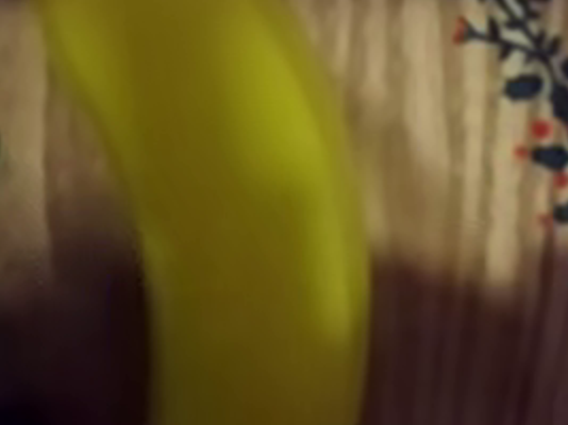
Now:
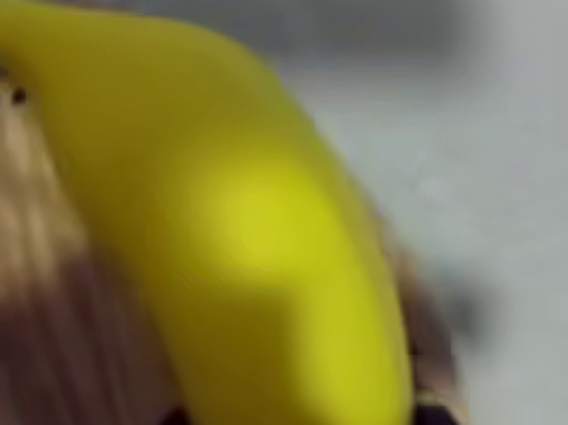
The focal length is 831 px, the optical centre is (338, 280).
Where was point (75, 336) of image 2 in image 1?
hidden
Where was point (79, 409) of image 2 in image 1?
hidden
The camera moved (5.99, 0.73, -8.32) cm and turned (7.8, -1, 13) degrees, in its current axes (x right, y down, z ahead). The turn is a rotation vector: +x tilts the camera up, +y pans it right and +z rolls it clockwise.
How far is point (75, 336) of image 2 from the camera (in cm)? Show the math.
Same point in image 1: hidden, so can't triangulate
Estimated depth ≈ 22.5 cm
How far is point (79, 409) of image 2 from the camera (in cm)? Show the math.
Same point in image 1: hidden, so can't triangulate
Estimated depth ≈ 22.6 cm
